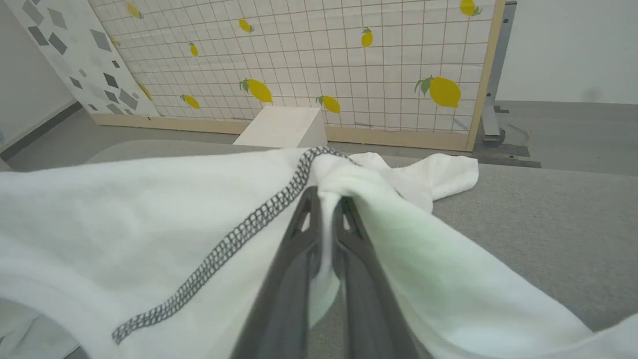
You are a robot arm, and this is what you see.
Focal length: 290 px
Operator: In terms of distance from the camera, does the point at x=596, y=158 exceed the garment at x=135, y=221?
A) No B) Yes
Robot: B) Yes
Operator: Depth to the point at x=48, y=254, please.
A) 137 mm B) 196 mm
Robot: A) 137 mm
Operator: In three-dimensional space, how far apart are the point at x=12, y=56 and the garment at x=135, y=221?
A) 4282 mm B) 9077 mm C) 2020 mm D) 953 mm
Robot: C) 2020 mm
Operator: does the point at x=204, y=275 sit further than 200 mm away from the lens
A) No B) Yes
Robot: A) No
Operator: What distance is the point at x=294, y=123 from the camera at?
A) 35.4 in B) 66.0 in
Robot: A) 35.4 in
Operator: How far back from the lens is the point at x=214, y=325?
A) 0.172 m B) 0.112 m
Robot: B) 0.112 m
